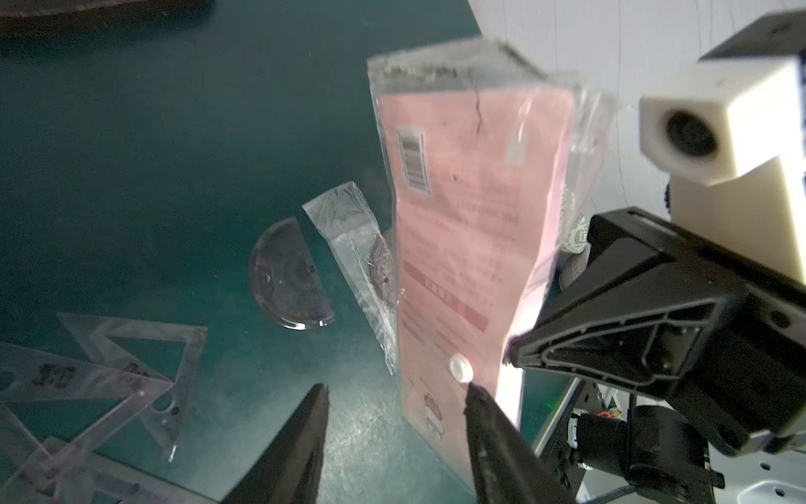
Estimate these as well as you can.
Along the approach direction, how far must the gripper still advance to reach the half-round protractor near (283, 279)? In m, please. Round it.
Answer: 0.15 meters
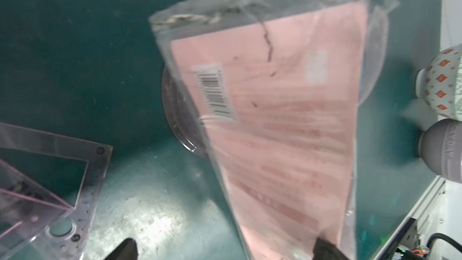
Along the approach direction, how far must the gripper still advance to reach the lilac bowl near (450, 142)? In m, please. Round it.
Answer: 0.24 meters
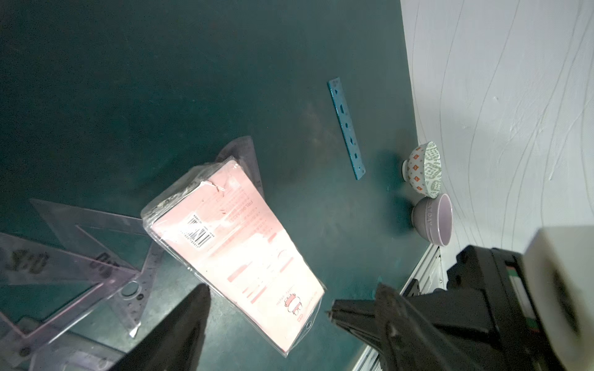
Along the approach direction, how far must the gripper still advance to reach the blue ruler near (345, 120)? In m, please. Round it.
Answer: 0.28 meters
